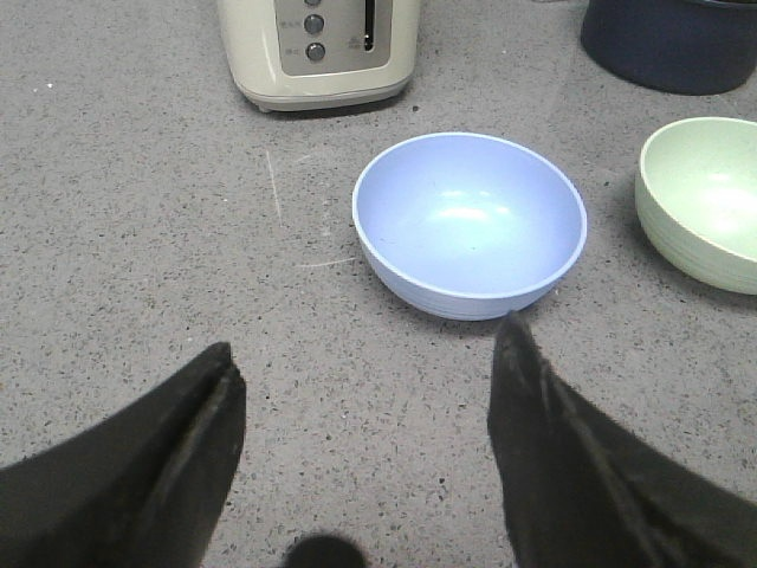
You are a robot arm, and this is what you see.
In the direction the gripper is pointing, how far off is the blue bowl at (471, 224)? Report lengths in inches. 10.7 in
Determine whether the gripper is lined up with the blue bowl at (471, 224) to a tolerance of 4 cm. no
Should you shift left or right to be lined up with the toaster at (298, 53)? left
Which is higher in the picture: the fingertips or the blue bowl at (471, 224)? the blue bowl at (471, 224)
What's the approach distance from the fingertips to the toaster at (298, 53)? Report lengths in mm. 350 mm
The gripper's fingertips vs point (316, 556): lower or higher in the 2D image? higher
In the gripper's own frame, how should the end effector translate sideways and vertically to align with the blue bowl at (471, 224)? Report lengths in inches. 2.6 in right; 1.6 in down
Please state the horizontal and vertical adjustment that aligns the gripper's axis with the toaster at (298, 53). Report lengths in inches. 2.1 in left; 2.5 in up
